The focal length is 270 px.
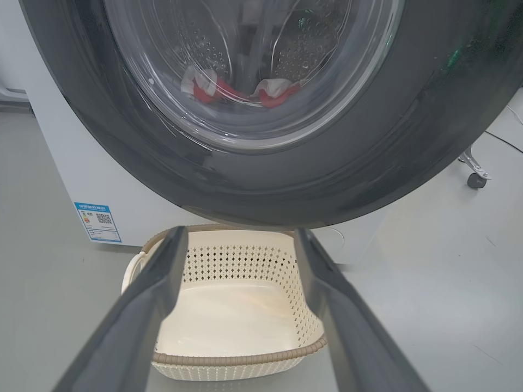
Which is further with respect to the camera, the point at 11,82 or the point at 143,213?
the point at 11,82

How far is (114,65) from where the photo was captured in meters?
0.334

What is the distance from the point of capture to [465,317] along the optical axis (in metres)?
0.557

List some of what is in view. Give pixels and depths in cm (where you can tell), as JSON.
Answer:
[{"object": "door", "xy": [278, 185]}, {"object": "blue label", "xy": [97, 221], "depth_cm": 50.4}]

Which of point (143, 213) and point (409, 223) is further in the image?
point (409, 223)

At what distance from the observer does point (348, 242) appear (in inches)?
21.28

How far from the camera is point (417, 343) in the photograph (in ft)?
1.627

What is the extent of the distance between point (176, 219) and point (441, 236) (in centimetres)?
71.6

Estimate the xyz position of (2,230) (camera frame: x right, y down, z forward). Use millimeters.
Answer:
(-599, 79, 564)

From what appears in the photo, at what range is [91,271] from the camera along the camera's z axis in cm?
51.9

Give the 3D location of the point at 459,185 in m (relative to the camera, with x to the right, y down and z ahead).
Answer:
(0.720, -0.038, 0.995)

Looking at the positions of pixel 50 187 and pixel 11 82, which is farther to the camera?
pixel 11 82

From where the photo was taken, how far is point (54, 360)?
384 mm

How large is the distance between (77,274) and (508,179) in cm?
149.0

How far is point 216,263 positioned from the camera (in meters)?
0.509

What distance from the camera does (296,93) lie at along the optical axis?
15.73 inches

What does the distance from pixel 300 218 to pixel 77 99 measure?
1.057 feet

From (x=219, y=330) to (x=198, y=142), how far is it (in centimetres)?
32.8
